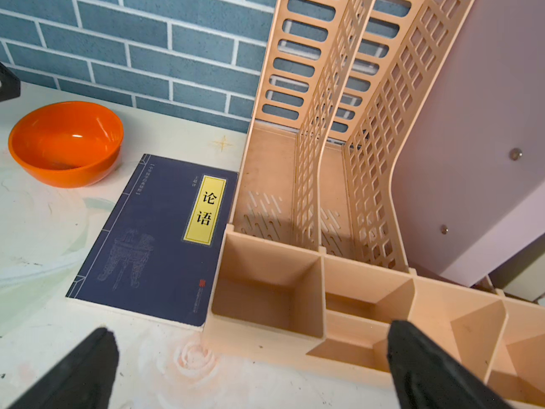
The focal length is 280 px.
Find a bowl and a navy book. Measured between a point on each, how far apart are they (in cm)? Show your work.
Bowl: pixel (65, 140), depth ≈ 34.8 cm
Navy book: pixel (146, 272), depth ≈ 29.0 cm
Difference in the image plane ≈ 17.8 cm
Depth difference = 34.8 - 29.0 = 5.8 cm
Straight-line distance = √(difference in the image plane² + depth difference²) = √(17.8² + 5.8²) = 18.7 cm
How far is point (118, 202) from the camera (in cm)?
33.6
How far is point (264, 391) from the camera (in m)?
0.25
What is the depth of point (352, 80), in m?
0.42
